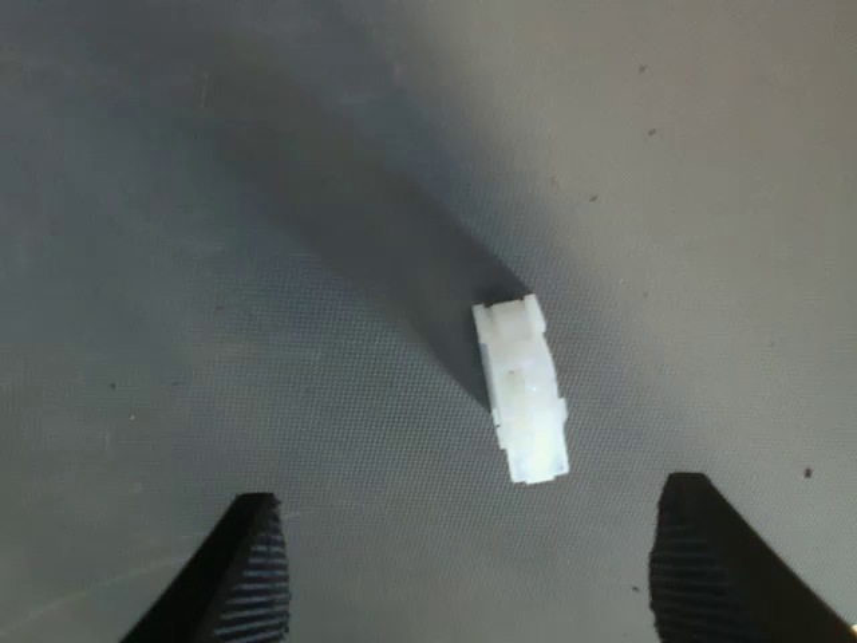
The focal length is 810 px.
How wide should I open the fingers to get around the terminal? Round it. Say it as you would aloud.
one centimetre
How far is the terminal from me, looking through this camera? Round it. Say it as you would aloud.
thirteen centimetres
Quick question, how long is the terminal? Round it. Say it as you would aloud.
three centimetres
